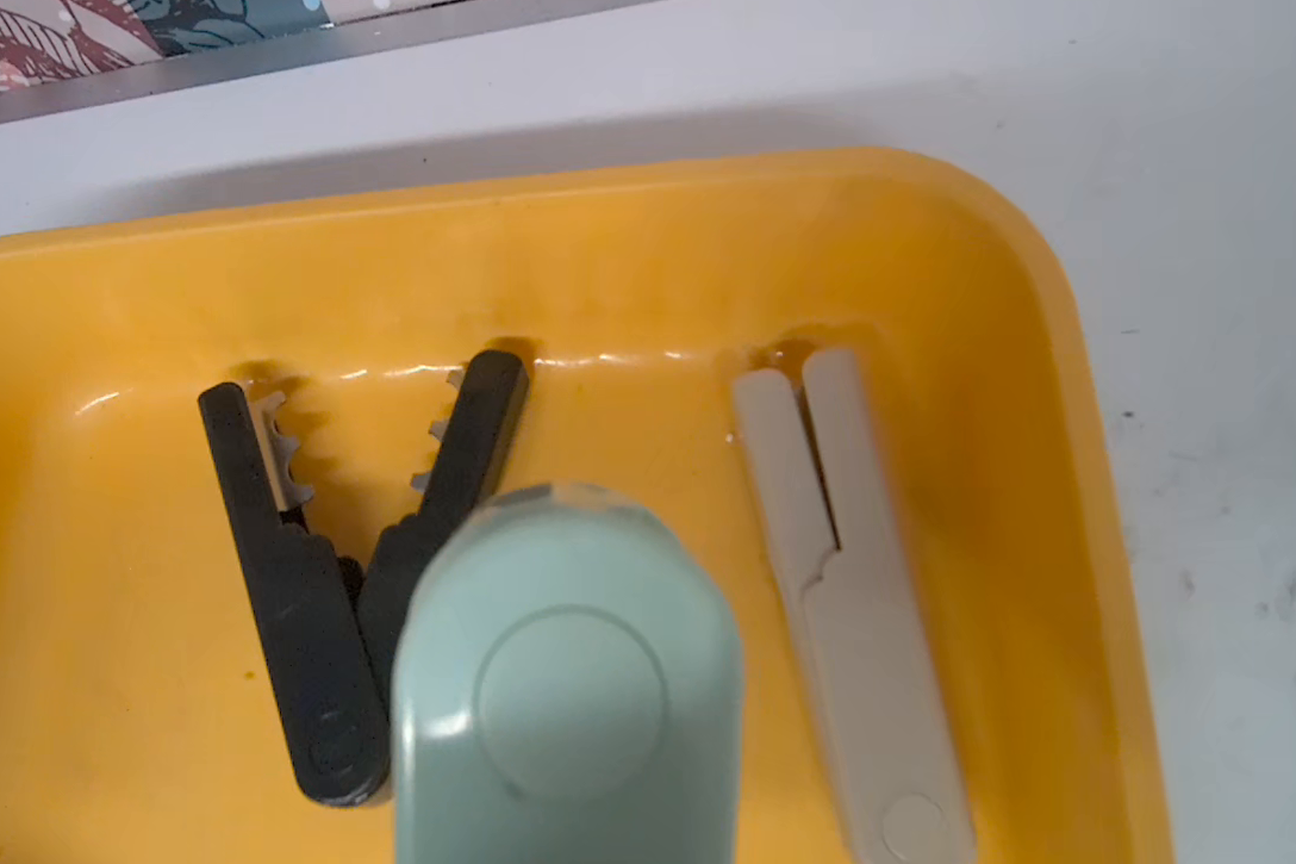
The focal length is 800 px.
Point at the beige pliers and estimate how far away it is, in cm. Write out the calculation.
Pixel: (863, 620)
Endpoints: (794, 645), (919, 614)
Apparent size = √((919 − 794)² + (645 − 614)²) = 129 px
Physical size ≈ 3.4 cm
Distance from the camera = focal length × physical size ÷ apparent size = 800 × 3.4 ÷ 129 = 21.1 cm
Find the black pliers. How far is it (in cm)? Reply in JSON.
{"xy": [309, 608], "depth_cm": 24.4}
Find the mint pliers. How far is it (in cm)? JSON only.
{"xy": [565, 793], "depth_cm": 7.2}
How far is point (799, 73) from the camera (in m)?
0.302
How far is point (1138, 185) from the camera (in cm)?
26.6
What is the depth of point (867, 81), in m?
0.296
